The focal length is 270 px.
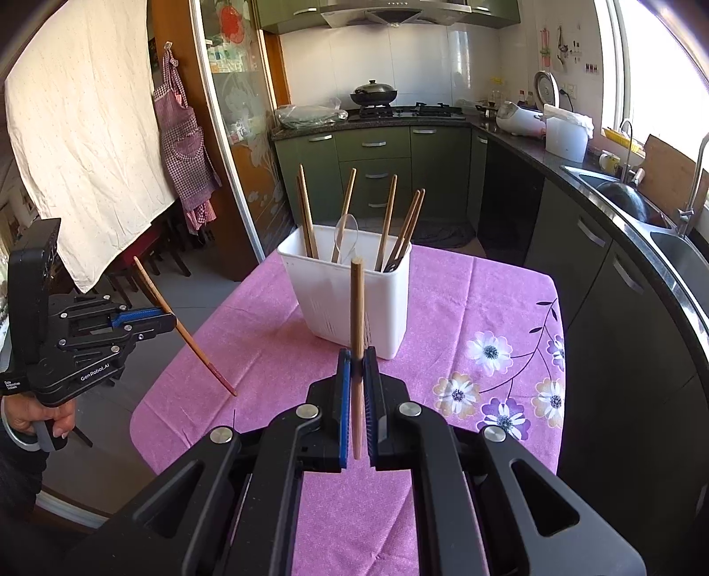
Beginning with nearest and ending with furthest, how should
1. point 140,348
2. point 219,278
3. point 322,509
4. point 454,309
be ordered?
point 322,509 → point 454,309 → point 140,348 → point 219,278

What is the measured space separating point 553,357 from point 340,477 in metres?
0.329

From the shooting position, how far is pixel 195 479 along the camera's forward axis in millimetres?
50

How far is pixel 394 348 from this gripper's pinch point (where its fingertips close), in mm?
219

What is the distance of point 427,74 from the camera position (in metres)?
1.528

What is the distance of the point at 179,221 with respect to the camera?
6.740 feet

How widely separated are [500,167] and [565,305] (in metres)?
0.762

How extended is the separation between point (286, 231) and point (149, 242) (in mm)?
1016

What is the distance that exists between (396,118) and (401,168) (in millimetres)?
339

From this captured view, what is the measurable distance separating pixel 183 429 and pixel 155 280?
2170 millimetres

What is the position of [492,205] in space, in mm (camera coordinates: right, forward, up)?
(762, 1285, 468)

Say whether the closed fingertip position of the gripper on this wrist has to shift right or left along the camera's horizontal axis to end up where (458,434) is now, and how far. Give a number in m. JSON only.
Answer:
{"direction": "right", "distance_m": 0.031}

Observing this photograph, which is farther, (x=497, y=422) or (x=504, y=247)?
(x=504, y=247)

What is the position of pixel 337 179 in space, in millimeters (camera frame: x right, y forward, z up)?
(-97, 1721, 754)

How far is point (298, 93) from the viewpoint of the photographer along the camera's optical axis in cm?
170.4

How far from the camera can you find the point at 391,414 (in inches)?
3.16

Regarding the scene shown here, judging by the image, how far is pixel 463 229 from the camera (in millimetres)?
1786

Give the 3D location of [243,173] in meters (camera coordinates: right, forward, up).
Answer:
(-0.572, 1.264, 0.630)

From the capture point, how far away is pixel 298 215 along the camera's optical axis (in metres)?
1.938

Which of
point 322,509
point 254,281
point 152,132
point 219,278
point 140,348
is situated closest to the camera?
point 322,509

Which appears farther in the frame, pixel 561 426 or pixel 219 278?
pixel 219 278

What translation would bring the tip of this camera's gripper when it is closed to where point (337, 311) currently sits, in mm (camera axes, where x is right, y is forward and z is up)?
(-18, 195, 14)

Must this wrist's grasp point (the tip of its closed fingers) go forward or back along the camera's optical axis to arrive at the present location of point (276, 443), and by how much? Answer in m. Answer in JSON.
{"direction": "back", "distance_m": 0.065}

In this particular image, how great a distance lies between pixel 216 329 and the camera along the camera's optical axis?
0.436 metres

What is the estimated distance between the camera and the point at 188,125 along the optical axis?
36.52 inches

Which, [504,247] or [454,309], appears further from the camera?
[504,247]

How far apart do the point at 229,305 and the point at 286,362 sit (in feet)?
0.612
